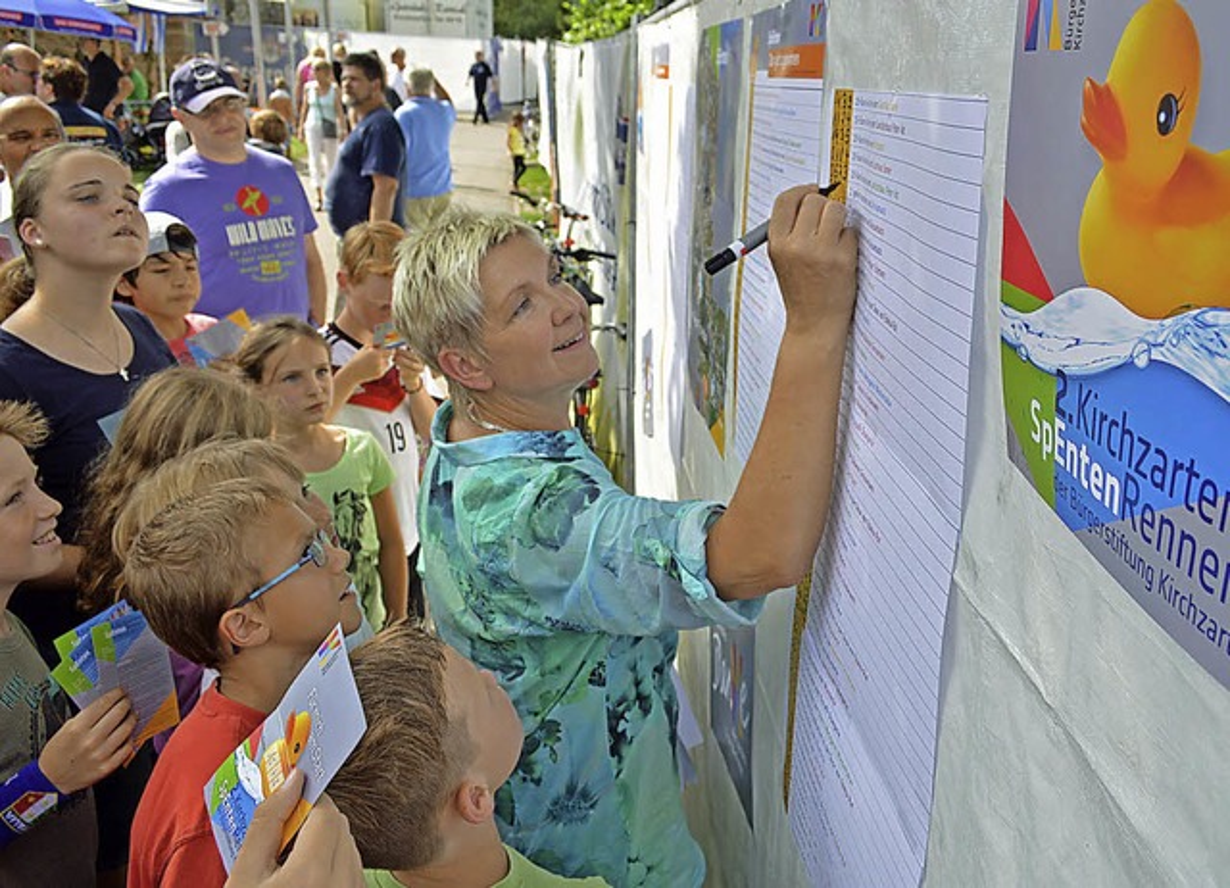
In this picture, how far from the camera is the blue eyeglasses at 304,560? ~176 cm
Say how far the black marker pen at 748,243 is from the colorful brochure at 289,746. ~59 cm
